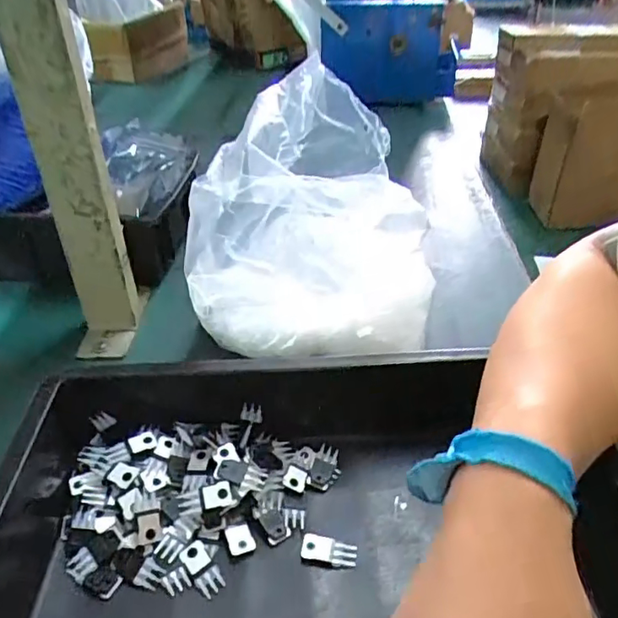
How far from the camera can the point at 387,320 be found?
47.6 centimetres

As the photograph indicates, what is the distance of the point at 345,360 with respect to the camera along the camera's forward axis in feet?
1.331

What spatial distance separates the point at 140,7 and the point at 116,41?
119mm

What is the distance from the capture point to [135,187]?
636 mm

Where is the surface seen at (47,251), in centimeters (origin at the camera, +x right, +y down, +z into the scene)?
(-28.0, -6.2, 60.9)

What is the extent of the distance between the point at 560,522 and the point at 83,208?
432mm

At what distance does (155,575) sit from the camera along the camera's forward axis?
1.146 ft

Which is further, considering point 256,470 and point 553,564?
point 256,470

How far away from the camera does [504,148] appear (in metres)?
2.391

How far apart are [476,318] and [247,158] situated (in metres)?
0.354

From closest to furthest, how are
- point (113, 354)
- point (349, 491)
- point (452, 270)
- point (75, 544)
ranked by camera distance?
point (75, 544), point (349, 491), point (113, 354), point (452, 270)

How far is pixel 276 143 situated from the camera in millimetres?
431

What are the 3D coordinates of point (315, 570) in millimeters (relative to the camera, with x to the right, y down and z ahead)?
(4, 163, 353)

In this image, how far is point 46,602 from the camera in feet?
1.101

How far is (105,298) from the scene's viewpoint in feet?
1.817

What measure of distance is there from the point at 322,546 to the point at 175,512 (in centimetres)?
9.8

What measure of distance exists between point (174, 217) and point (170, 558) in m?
0.357

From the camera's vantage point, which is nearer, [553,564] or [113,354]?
[553,564]

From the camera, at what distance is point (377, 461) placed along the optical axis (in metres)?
0.422

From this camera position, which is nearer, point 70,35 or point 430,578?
point 430,578

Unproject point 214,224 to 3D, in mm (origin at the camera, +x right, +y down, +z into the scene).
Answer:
(-63, -57, 382)

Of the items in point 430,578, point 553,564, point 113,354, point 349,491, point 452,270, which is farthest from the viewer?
point 452,270

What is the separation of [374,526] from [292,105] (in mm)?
344
